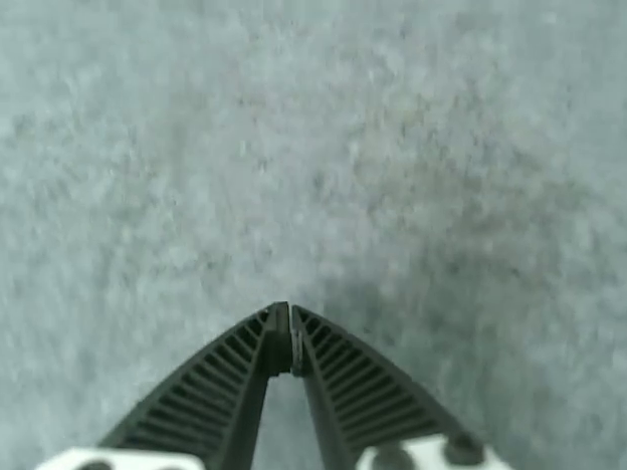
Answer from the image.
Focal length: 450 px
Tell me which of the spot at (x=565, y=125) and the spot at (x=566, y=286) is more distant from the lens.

the spot at (x=565, y=125)

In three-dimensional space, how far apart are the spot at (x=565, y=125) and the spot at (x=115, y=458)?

20 cm

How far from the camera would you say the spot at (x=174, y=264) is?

18 cm

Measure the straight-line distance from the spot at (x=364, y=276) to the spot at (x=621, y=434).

10 cm

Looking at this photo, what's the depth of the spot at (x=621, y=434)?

15 cm

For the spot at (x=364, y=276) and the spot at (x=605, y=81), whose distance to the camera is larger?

the spot at (x=605, y=81)

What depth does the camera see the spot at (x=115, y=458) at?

7 cm

